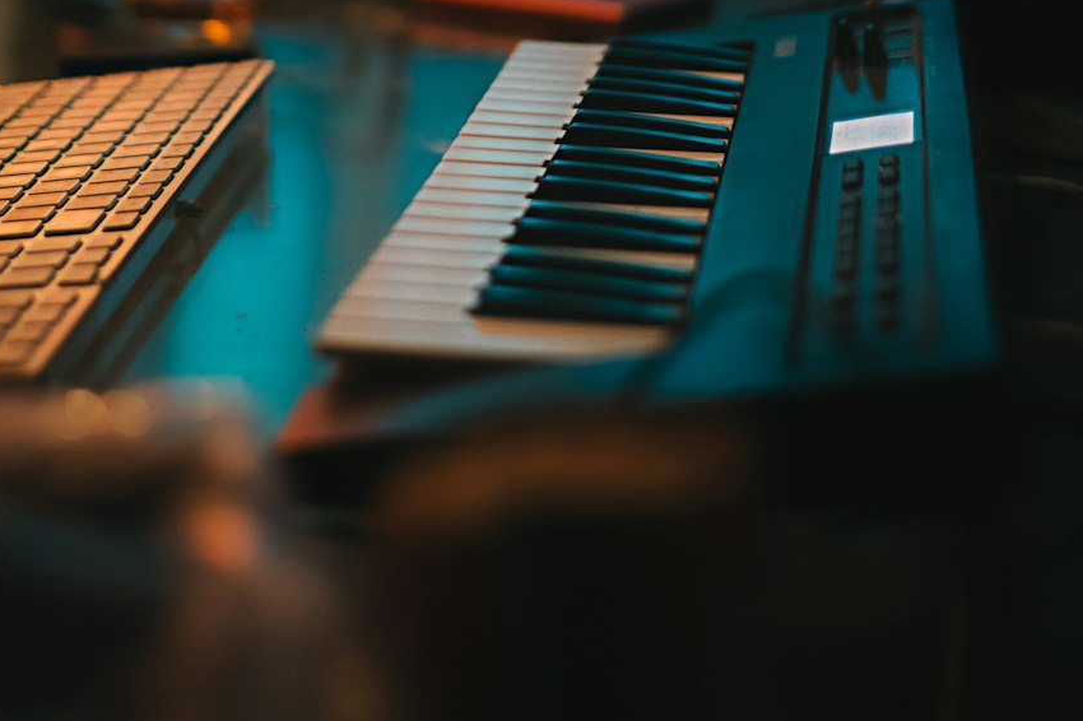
### how wide the black piano key at column 573, row 307 is?
11mm.

### What would a ruler say the black piano key at column 573, row 307 is, lengthwise?
Options: 310mm | 77mm | 155mm | 622mm
77mm

